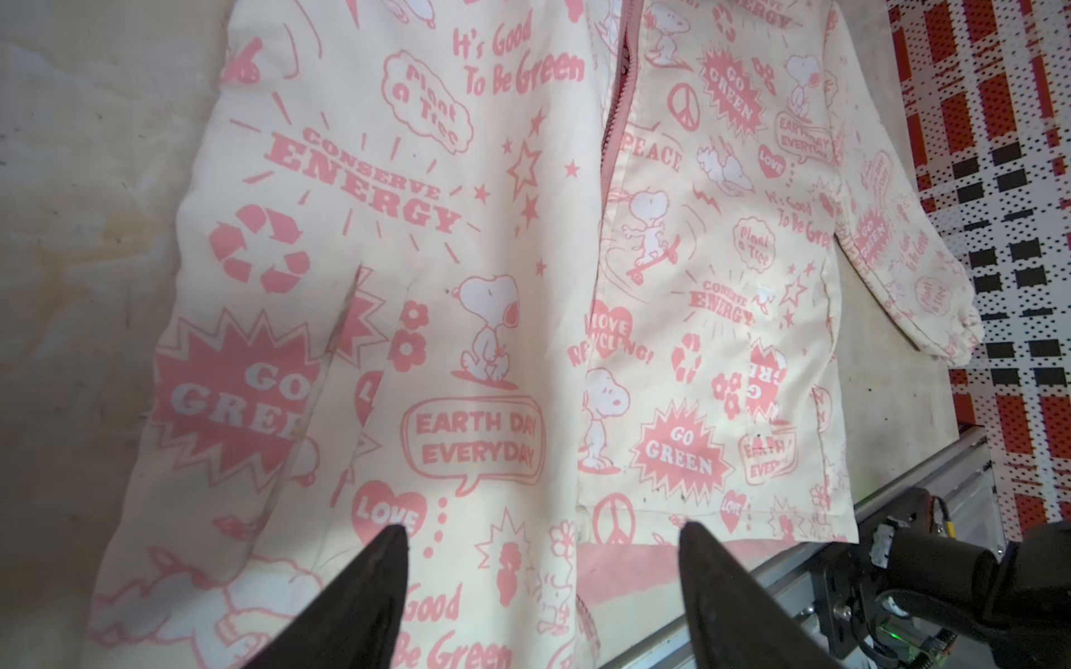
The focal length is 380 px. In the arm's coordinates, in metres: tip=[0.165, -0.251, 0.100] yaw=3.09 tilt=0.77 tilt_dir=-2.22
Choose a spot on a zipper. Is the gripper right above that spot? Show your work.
Zipper: pixel (615, 131)
Where the gripper would land: (450, 475)
Gap right in the picture ≈ 0.094 m
Gap up in the picture ≈ 0.183 m
Picture right, in the arm's axes = (cos(yaw), sin(yaw)) = (cos(3.09), sin(3.09)) = (-0.999, 0.052)
Picture up, in the arm's axes = (-sin(yaw), cos(yaw)) = (-0.052, -0.999)
Move = gap right × picture right + gap up × picture up = 0.094 × (-0.999, 0.052) + 0.183 × (-0.052, -0.999) = (-0.103, -0.178) m
Goal = tip + move = (0.165, -0.251) + (-0.103, -0.178) = (0.062, -0.429) m
Distance to move = √((-0.103)² + (-0.178)²) = 0.206 m
Lined up (within 0.02 m)? 0.206 ≥ 0.02, so no
